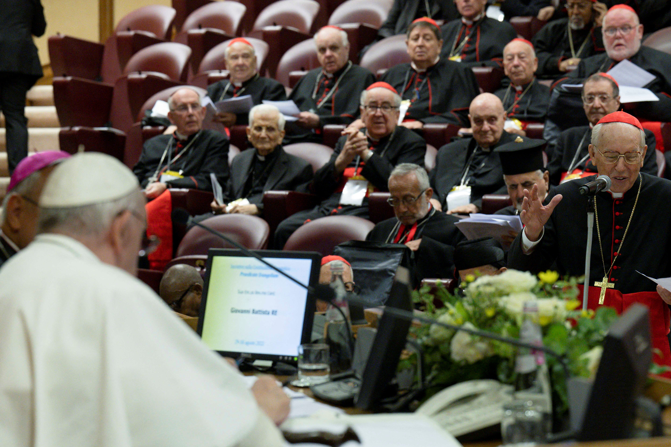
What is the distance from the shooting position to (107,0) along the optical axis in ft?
57.7

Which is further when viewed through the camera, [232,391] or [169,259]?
[169,259]

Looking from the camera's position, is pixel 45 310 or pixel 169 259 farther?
pixel 169 259

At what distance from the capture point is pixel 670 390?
11.3 feet

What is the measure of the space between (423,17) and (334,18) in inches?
59.2

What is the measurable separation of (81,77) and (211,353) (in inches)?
478

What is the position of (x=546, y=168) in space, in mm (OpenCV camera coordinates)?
(1135, -296, 9411)

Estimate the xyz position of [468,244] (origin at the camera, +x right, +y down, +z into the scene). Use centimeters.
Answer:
(55, 9, 723)

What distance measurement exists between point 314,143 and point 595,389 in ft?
28.7

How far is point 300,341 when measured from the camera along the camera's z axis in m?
4.71

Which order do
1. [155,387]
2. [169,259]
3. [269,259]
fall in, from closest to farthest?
[155,387] → [269,259] → [169,259]

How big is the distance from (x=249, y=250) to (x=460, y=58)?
7.69 m

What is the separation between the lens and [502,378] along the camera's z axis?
3308mm

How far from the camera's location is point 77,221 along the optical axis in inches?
118

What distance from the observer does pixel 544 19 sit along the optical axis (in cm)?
1277

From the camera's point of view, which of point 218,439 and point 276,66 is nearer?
point 218,439

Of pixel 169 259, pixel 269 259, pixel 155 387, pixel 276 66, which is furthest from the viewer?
pixel 276 66

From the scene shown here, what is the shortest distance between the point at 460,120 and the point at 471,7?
157cm

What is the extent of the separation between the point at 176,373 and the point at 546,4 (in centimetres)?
1078

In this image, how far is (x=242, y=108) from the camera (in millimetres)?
11594

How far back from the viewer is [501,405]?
3173 millimetres

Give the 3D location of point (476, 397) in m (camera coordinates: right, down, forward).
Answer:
(0.27, 0.33, 3.29)

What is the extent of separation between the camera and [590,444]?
2.58 m
